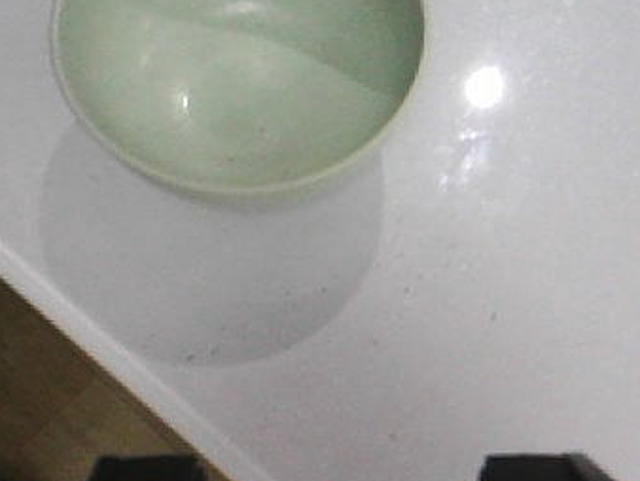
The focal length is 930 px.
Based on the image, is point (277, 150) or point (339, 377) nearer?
point (339, 377)

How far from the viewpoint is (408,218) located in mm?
368

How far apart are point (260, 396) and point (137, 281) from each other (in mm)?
66

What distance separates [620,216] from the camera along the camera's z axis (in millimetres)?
370

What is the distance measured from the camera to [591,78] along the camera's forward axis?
1.292ft

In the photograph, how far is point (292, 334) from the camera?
349 mm

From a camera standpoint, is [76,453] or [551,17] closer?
[551,17]

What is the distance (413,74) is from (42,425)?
91.3 centimetres

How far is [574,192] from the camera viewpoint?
374 mm

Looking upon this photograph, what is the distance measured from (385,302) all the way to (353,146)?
2.40 inches

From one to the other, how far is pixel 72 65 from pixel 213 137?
0.066 metres

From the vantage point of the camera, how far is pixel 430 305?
1.162 feet

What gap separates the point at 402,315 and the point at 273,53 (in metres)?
0.119

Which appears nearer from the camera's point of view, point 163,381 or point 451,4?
point 163,381

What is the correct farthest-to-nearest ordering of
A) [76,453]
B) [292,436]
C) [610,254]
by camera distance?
[76,453]
[610,254]
[292,436]

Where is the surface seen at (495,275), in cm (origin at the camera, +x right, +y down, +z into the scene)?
(6.8, 1.4, 35.9)

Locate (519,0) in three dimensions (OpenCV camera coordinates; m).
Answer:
(0.086, -0.103, 0.408)

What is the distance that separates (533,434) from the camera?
336 millimetres

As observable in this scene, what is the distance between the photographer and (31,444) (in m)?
1.102

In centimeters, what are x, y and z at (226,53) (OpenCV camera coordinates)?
(-3.8, -7.5, 38.0)

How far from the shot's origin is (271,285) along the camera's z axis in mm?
356

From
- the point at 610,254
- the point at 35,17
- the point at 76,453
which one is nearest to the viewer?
the point at 610,254
